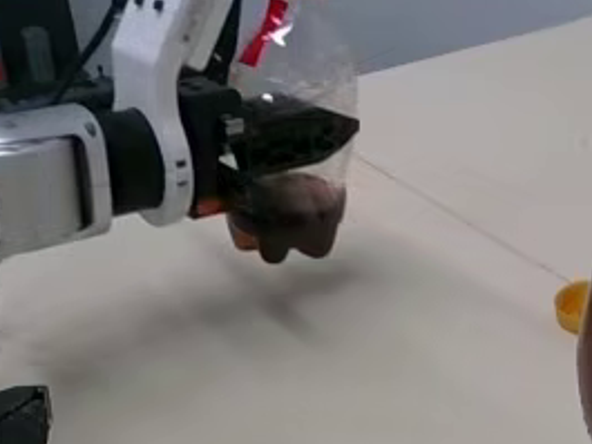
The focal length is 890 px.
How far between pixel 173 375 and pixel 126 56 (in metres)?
0.157

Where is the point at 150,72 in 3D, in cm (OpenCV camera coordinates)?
(-6.8, -6.8, 41.4)

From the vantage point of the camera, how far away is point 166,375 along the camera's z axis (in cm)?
43.7

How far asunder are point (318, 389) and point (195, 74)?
0.545ft

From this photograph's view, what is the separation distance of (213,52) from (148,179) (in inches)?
2.85

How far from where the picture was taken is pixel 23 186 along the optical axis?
1.260 ft

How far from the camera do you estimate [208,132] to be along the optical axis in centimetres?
43.4

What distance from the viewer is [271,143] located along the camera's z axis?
450 mm

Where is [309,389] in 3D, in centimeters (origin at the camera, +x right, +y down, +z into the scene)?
(0.6, 8.2, 42.4)

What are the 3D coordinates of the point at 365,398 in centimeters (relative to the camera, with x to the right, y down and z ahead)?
(3.3, 8.5, 41.6)

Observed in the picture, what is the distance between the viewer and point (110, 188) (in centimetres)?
41.4

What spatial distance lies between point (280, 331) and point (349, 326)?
37mm

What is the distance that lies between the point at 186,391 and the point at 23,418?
0.341 metres

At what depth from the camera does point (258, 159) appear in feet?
1.480

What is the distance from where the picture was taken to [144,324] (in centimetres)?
48.2

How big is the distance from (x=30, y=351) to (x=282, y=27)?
8.43 inches

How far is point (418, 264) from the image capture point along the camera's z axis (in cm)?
53.1

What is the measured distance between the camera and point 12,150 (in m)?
0.380
